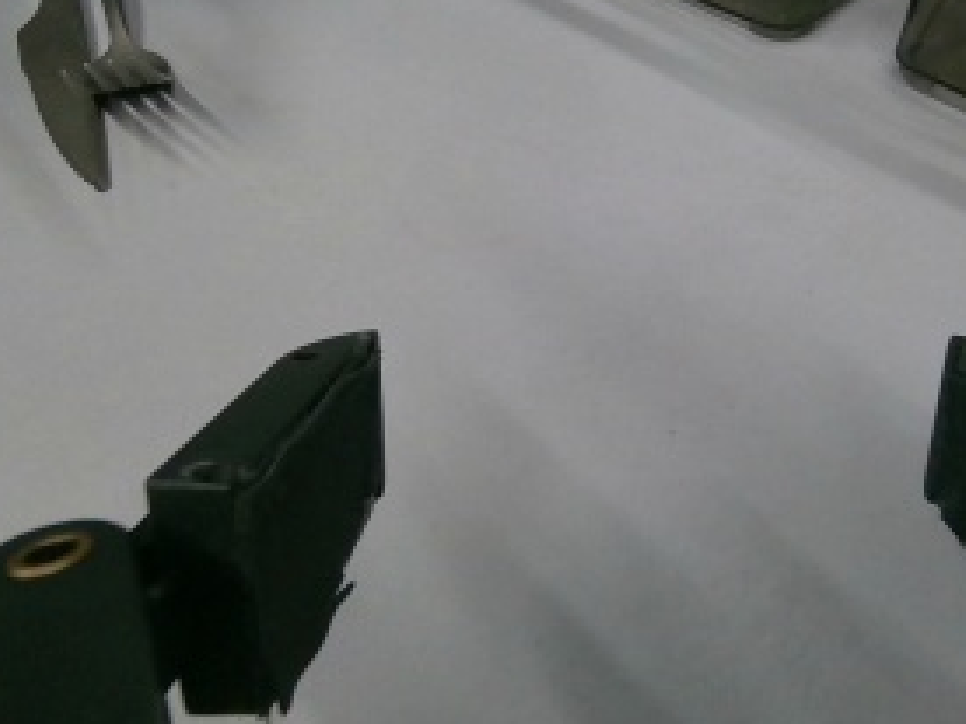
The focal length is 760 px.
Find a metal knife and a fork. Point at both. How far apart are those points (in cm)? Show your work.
Metal knife: at (54, 36), depth ≈ 23.5 cm
Fork: at (131, 71), depth ≈ 22.6 cm
Difference in the image plane ≈ 3.3 cm
Depth difference = 23.5 − 22.6 = 0.9 cm
Straight-line distance = √(difference in the image plane² + depth difference²) = √(3.3² + 0.9²) = 3.4 cm
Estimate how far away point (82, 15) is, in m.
0.243
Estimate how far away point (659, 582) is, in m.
0.120
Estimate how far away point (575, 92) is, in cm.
20.2
